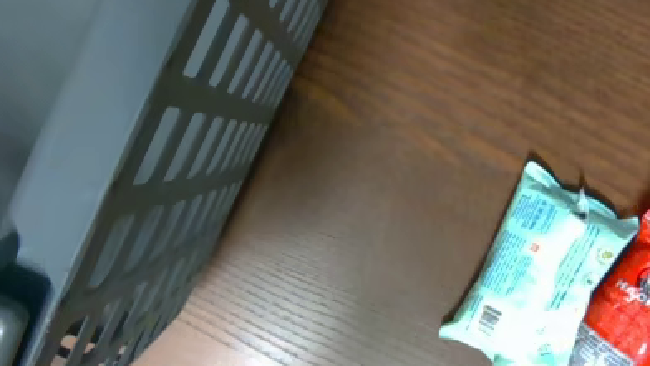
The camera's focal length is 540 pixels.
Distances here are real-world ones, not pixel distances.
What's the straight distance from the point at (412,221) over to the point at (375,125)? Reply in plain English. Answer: I'd say 7.1 cm.
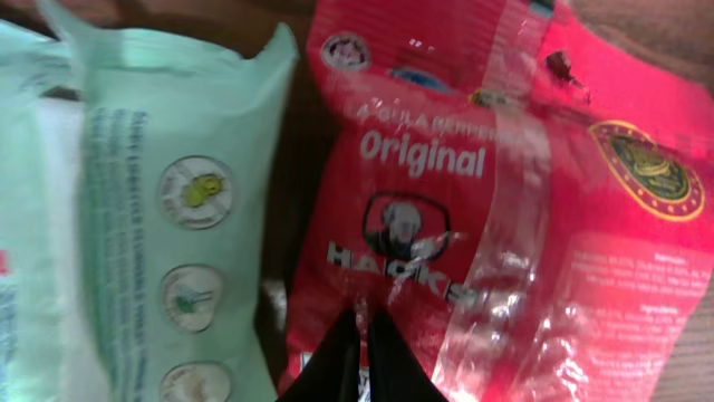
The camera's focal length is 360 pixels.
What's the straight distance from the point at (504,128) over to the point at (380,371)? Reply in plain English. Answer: I'd say 5.3 cm.
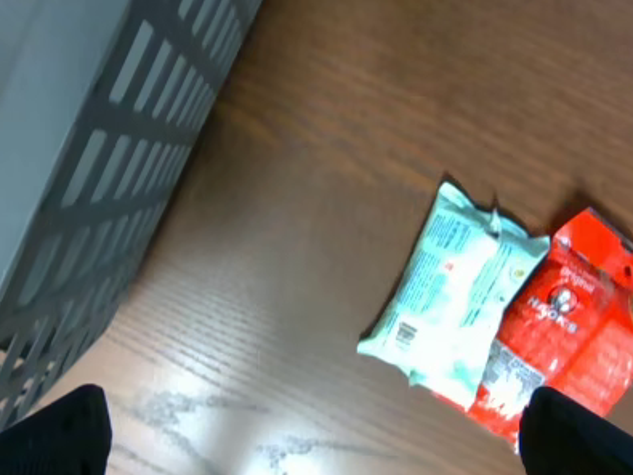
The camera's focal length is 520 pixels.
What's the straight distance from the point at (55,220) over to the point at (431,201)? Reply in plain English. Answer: I'd say 26.9 cm.
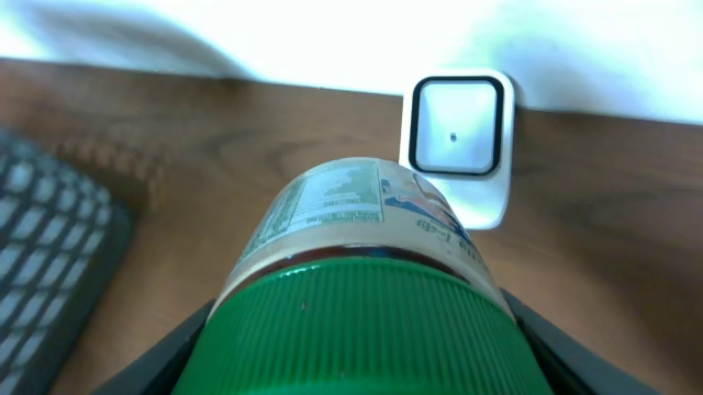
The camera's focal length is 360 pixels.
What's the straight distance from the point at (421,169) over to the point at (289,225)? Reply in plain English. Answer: I'd say 23.1 cm.
